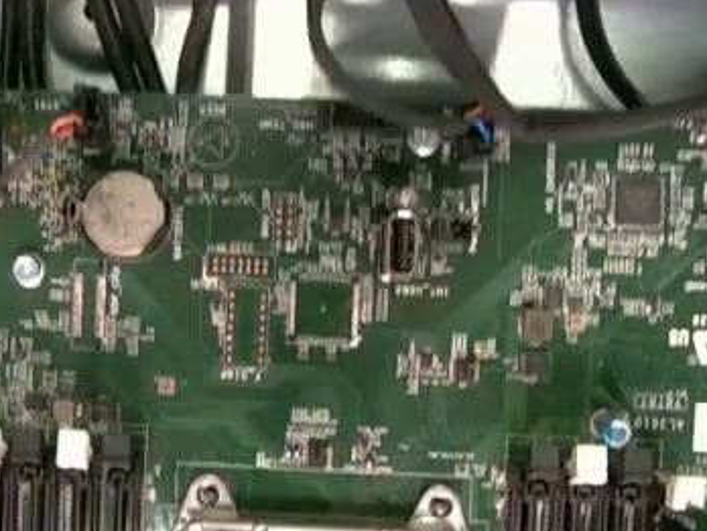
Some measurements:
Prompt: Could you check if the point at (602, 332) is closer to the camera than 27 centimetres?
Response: yep

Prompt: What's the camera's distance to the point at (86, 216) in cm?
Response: 18.6

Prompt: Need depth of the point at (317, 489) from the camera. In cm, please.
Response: 19.2

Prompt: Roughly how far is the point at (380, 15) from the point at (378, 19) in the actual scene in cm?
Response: 0.1

